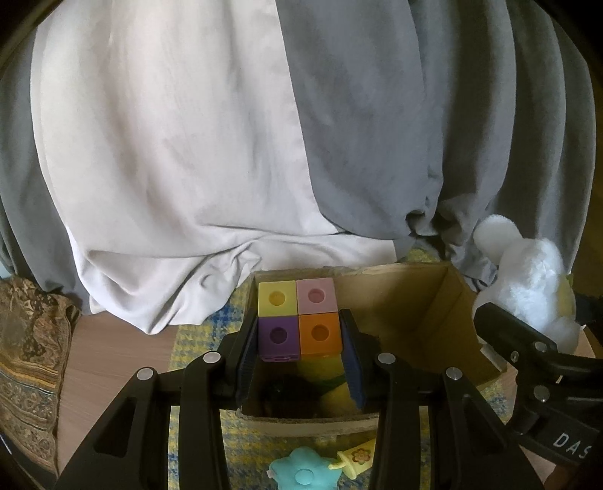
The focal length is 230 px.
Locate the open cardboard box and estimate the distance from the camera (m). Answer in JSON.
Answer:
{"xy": [432, 313], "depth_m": 0.274}

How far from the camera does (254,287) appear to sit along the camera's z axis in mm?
231

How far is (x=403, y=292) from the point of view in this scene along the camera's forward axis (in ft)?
0.854

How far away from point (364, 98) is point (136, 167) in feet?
0.988

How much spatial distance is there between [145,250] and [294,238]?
0.251 meters

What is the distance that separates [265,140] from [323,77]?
0.123 m

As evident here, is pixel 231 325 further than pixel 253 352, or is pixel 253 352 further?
pixel 231 325

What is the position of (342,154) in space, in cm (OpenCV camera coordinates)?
(6.3, -14.9, 31.4)

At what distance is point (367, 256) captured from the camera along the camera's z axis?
444 millimetres

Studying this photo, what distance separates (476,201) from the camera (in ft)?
0.890

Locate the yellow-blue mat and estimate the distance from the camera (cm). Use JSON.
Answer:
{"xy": [195, 340], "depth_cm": 33.9}

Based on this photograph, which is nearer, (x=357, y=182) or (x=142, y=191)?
(x=142, y=191)

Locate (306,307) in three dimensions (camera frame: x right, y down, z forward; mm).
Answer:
(3, 25, 113)

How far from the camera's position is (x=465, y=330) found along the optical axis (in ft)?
0.658

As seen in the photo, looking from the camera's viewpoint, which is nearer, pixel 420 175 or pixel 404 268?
pixel 404 268

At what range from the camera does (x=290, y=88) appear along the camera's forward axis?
0.274m

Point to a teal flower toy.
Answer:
(302,470)

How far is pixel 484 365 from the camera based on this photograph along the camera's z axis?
156mm

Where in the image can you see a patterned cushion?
(26, 358)

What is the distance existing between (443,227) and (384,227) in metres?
0.133

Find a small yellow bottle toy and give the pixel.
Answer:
(358, 460)

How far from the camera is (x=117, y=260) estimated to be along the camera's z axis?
10.48 inches
